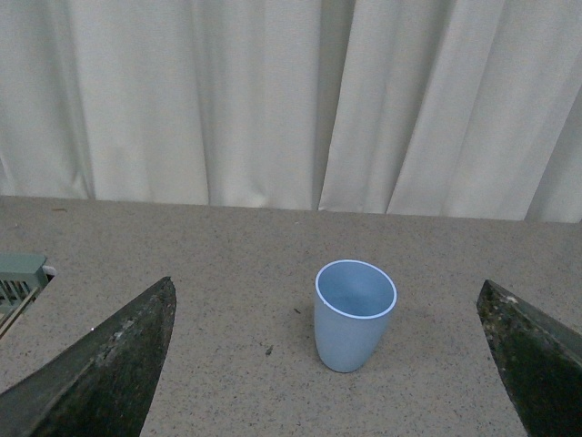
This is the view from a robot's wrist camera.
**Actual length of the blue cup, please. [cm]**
It's 11.5 cm long.

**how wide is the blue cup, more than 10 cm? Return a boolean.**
false

